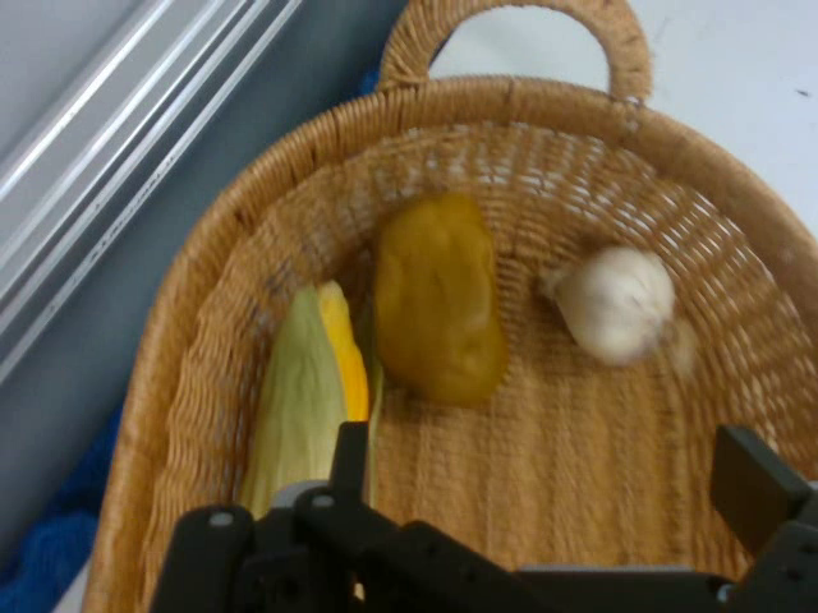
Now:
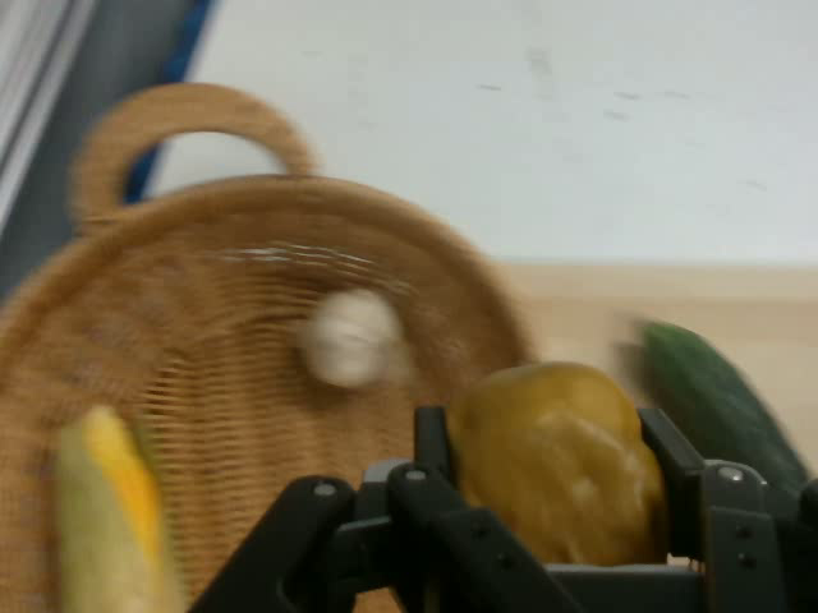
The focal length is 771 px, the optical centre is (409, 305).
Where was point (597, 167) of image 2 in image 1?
out of view
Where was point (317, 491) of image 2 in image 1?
on the gripper
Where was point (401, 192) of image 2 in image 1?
hidden
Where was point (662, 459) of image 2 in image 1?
on the gripper
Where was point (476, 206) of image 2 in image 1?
hidden
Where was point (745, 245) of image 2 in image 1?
out of view
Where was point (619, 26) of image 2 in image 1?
out of view
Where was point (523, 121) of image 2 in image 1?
out of view
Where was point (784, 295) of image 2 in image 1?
out of view
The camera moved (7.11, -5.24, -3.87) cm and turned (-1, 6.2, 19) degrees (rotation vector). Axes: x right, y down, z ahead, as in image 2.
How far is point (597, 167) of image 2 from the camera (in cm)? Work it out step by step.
In image 1: out of view, so can't triangulate
Depth by eye: about 45.5 cm
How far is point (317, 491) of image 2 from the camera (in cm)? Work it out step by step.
In image 1: it moves with the camera, so can't triangulate
Depth by eye: about 13.0 cm
